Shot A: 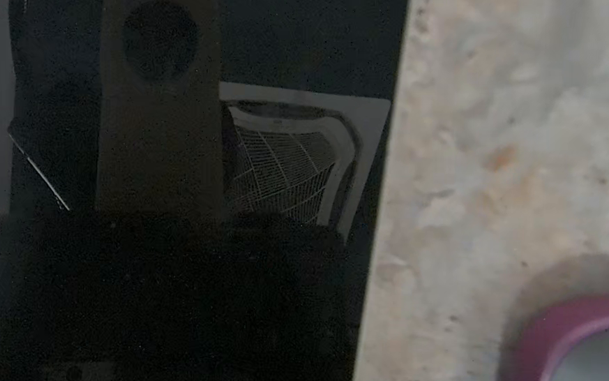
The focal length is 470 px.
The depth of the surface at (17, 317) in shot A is 7.5 cm.
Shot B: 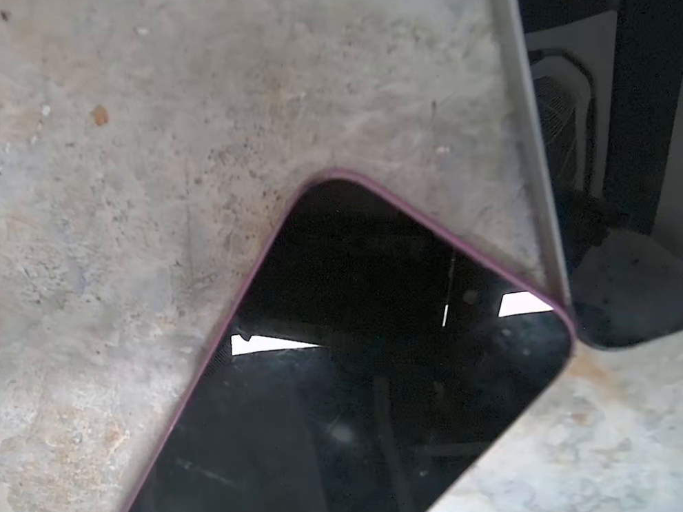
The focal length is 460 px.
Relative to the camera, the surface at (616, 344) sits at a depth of 11.1 cm.
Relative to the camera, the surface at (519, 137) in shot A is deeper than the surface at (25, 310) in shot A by 2.2 cm.
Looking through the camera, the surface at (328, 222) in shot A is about 8.9 cm away.
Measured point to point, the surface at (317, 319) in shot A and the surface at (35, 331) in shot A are 5.2 cm apart.
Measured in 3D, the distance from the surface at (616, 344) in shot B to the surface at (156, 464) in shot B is 12.2 cm.
